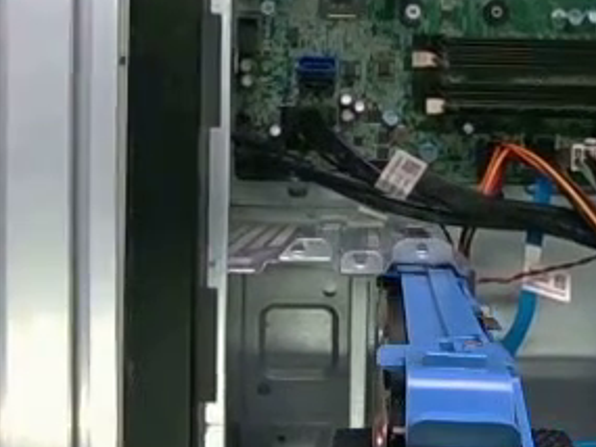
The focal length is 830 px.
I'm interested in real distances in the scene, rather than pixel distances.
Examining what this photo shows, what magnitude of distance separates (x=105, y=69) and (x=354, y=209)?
0.450 ft

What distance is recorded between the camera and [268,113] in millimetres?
380

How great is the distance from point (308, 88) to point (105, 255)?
128 millimetres

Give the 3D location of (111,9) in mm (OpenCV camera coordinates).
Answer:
(-89, -103, 403)

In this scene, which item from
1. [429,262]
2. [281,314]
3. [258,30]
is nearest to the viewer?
[429,262]

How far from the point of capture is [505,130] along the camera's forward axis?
0.369 meters

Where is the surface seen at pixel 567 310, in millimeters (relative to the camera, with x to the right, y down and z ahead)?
(132, 43, 399)

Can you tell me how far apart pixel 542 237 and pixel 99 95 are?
21.9cm

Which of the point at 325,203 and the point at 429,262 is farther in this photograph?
the point at 325,203

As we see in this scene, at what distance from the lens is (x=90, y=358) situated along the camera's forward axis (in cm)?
41.9

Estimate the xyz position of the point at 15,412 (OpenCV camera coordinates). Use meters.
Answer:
(-0.134, 0.090, 0.424)

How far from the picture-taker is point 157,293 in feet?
0.763

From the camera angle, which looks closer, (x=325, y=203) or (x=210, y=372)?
(x=210, y=372)

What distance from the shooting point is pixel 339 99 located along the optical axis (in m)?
0.372

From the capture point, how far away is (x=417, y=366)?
144mm

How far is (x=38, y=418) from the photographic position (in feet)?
1.388

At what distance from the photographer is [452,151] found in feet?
1.234

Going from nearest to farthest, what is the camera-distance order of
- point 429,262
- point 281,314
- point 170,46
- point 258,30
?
1. point 170,46
2. point 429,262
3. point 258,30
4. point 281,314

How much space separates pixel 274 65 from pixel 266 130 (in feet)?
0.099

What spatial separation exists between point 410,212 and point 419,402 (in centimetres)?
19.6

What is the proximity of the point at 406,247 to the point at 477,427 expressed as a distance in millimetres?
136

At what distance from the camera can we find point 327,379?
1.331 ft

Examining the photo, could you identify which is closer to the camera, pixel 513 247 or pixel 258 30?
pixel 513 247
